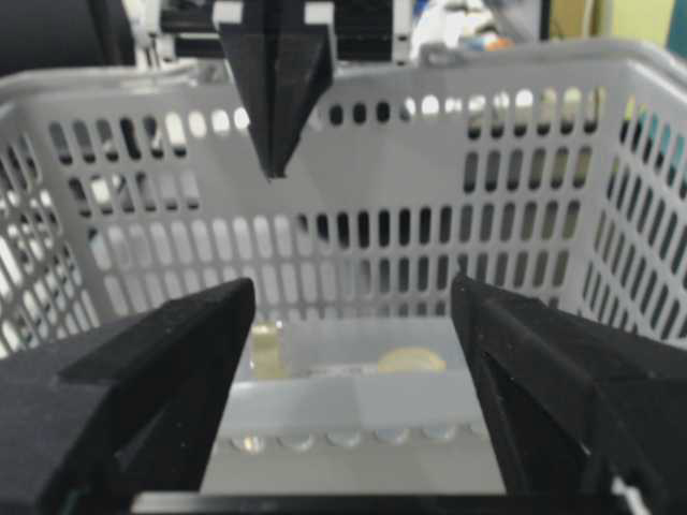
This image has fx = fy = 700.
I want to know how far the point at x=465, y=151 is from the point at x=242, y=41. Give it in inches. 6.0 in
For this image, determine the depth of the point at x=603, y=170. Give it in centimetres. 38.5 cm
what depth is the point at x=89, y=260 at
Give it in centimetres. 41.0 cm
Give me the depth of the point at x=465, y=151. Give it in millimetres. 375 mm
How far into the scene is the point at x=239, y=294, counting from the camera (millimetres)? 143 mm
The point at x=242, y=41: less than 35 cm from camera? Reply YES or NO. YES
